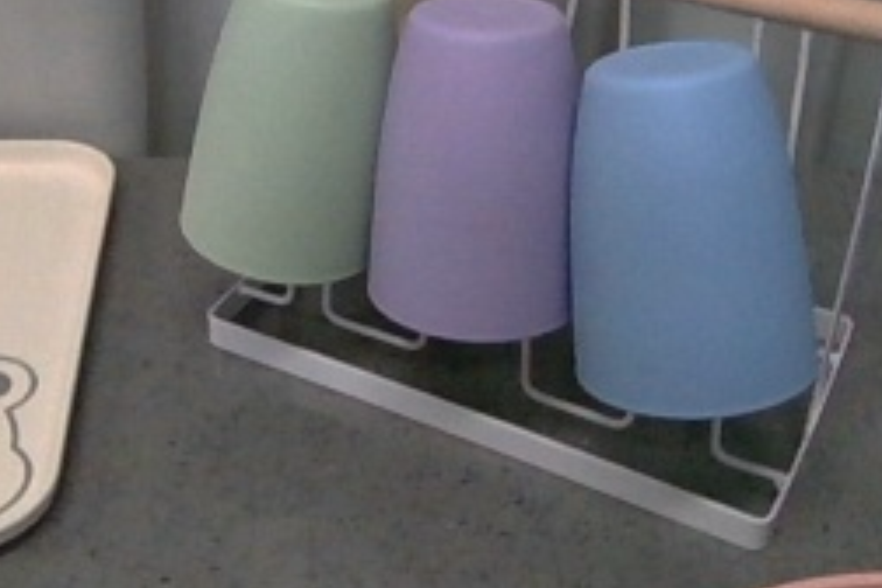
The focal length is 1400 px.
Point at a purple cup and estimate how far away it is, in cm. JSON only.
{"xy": [477, 120], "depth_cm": 45.6}
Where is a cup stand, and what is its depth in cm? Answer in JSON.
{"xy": [719, 477], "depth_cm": 49.5}
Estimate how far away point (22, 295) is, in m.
0.61
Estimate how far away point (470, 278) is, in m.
0.47
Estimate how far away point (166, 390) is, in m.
0.55
